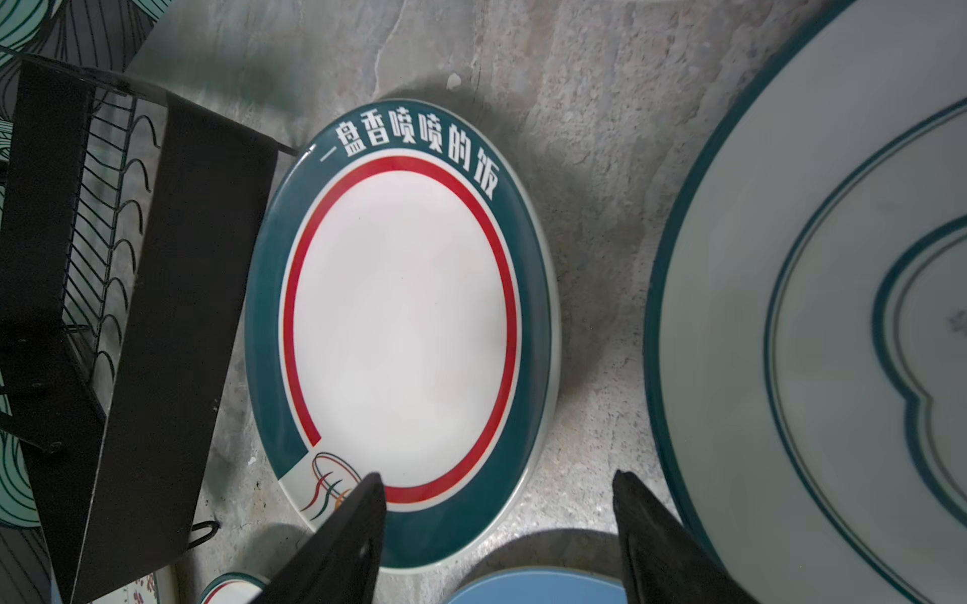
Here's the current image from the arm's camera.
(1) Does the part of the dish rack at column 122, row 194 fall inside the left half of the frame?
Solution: yes
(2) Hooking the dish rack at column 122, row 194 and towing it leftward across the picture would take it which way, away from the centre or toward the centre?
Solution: away from the centre
